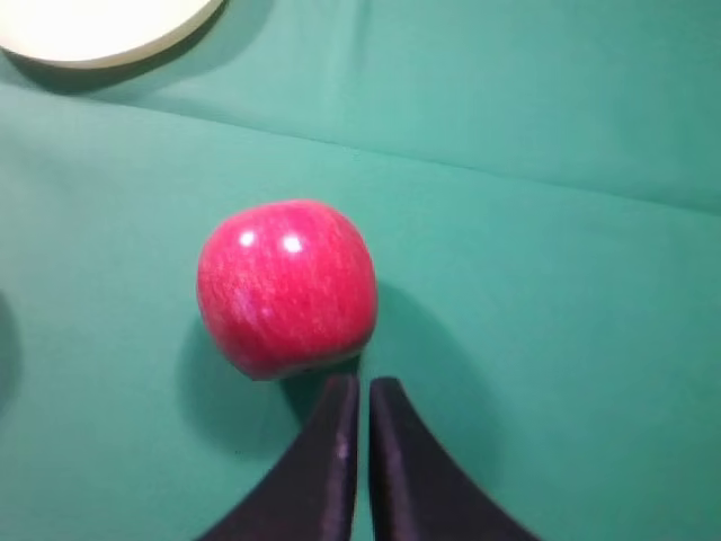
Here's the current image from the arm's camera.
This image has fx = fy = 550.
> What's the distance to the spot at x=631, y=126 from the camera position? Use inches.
12.2 inches
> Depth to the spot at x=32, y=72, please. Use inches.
13.7 inches
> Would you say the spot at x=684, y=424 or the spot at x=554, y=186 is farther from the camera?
the spot at x=554, y=186
